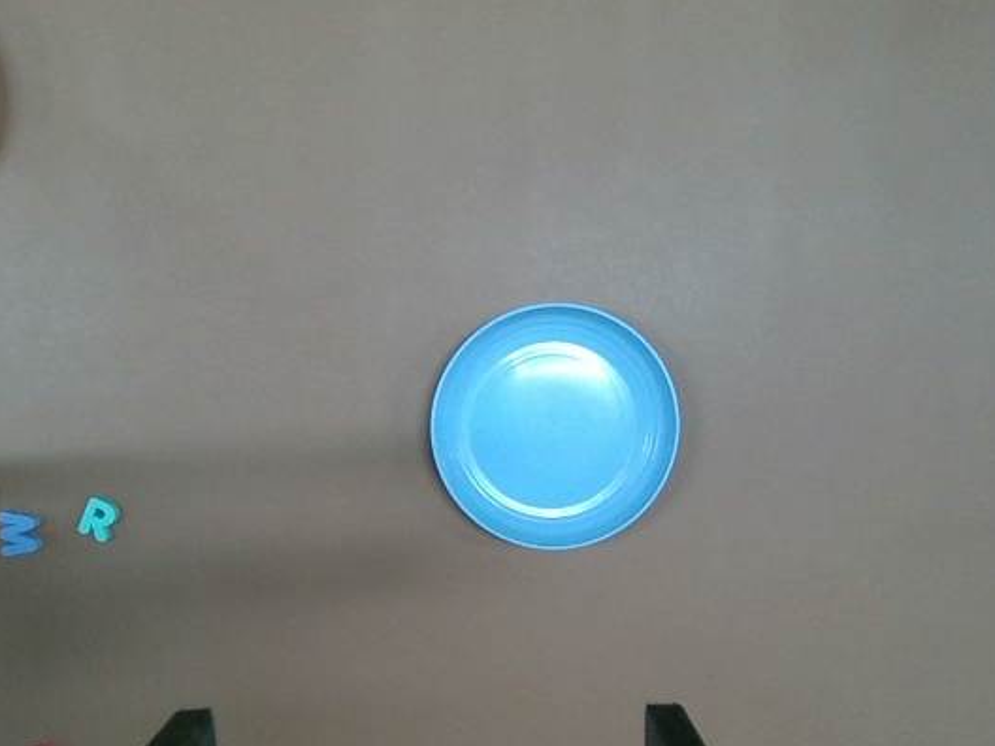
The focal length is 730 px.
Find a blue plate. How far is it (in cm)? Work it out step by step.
Location: (554, 411)
Endpoints: (432, 426), (679, 426)
Span in pixels = 679 − 432 = 247 px
Physical span ≈ 19.7 cm
Distance = focal length × physical span / span in pixels = 730 × 19.7 / 247 = 58.2 cm
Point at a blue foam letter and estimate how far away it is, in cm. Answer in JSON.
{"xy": [17, 528], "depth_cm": 62.0}
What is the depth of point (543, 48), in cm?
56.8
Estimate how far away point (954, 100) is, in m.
0.566
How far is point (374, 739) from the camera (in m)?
0.645
